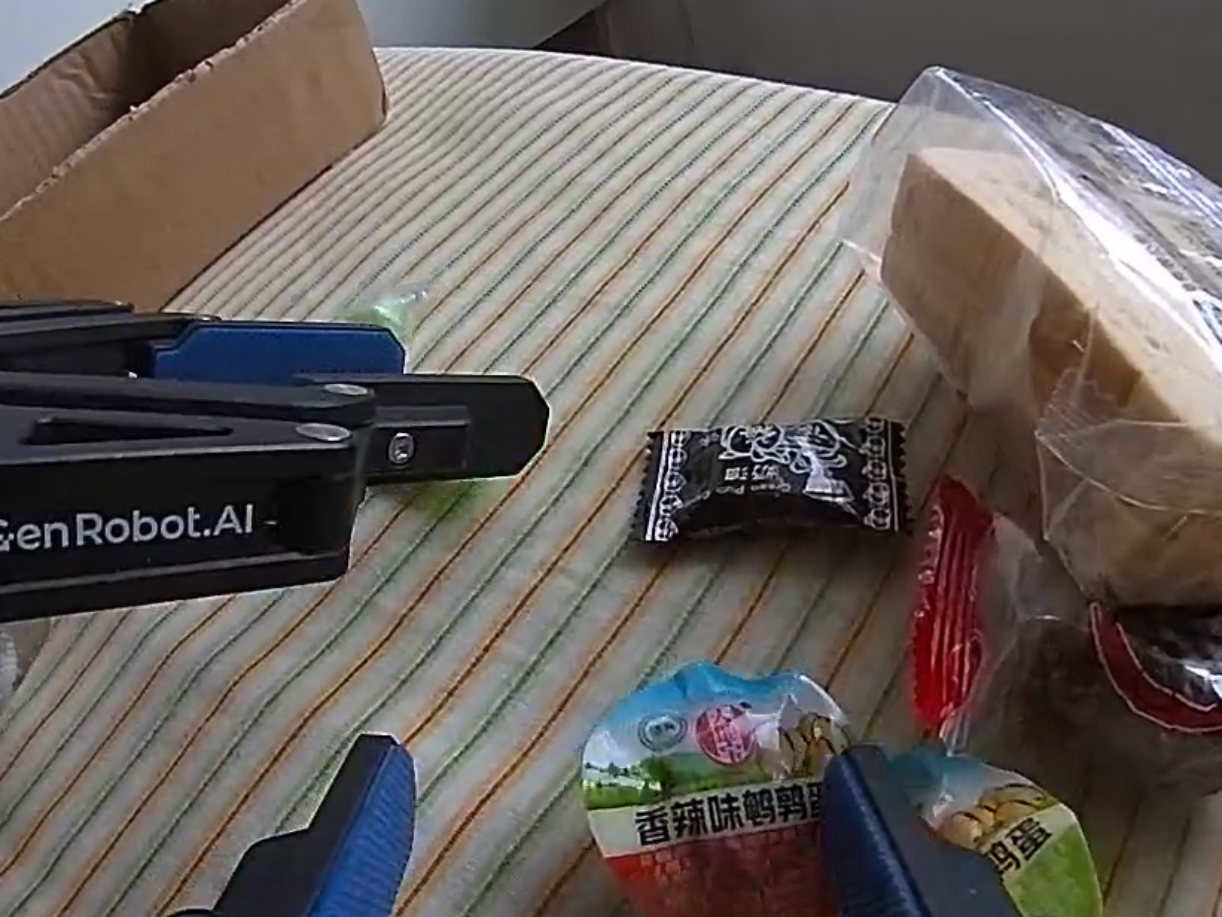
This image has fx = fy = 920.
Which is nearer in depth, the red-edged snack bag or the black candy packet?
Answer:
the red-edged snack bag
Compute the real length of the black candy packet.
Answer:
about 0.050 m
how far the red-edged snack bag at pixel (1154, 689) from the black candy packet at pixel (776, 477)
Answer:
about 0.078 m
